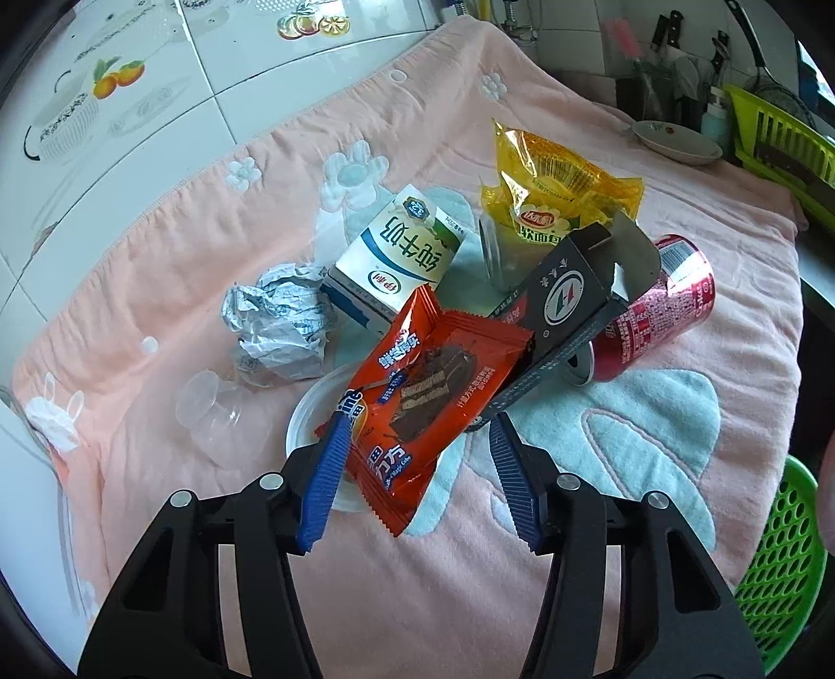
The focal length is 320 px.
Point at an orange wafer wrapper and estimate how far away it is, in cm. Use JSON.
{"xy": [439, 366], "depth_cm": 15.1}
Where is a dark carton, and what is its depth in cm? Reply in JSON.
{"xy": [598, 269], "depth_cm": 11.1}
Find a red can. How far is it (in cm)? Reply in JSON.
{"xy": [682, 298], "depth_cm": 12.8}
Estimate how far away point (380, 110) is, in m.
0.328
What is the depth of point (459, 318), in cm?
16.3
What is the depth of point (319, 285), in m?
0.204
